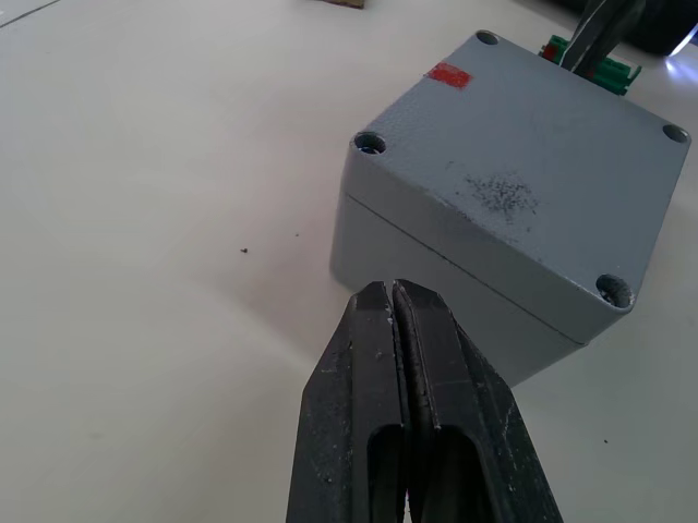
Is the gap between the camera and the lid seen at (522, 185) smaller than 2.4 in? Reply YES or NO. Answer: NO
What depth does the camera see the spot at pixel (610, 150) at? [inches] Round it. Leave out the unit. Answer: 5
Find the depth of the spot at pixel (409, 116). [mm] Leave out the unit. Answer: 112
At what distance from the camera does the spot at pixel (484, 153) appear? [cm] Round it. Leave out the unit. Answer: 11
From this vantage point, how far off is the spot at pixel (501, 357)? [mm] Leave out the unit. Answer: 122
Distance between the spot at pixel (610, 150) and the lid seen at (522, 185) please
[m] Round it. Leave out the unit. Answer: 0.03
